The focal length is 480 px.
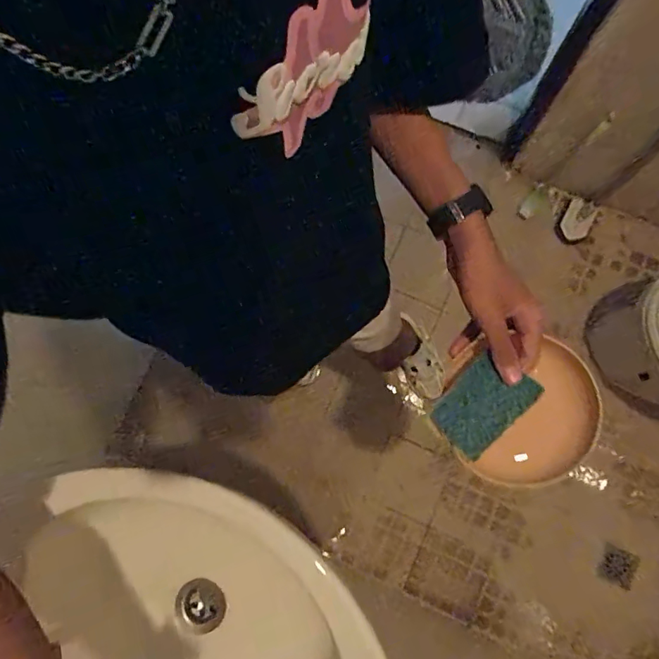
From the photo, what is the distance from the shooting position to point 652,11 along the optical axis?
2.873ft

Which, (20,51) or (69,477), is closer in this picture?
(20,51)

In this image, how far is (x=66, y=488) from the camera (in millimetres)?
486

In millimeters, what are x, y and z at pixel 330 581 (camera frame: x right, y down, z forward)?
(1, 250, 482)

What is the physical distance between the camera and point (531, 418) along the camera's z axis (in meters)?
0.473

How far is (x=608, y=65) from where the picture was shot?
0.973 m

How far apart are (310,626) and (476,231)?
459mm

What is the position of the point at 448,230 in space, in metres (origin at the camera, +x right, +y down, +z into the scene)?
(0.109, -0.090, 0.441)

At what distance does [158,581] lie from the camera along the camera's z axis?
577 mm

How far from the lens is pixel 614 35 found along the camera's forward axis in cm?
96.2

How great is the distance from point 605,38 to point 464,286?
891mm

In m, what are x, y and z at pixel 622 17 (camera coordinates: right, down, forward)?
(0.565, -0.602, 0.934)

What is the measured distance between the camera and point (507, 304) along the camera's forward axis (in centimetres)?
42.4

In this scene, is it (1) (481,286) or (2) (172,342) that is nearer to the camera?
(1) (481,286)

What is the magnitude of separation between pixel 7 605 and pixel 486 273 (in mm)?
432

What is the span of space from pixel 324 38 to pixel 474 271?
24.2 centimetres

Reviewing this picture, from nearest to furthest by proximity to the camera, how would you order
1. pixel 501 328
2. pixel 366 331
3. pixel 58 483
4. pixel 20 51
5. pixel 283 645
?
pixel 20 51, pixel 501 328, pixel 58 483, pixel 283 645, pixel 366 331

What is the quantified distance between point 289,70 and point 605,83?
1.049 metres

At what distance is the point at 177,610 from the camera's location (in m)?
0.573

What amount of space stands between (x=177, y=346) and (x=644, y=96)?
1022 millimetres

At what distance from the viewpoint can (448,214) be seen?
1.428ft

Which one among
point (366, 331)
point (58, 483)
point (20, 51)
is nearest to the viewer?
point (20, 51)

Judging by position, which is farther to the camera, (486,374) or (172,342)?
(172,342)
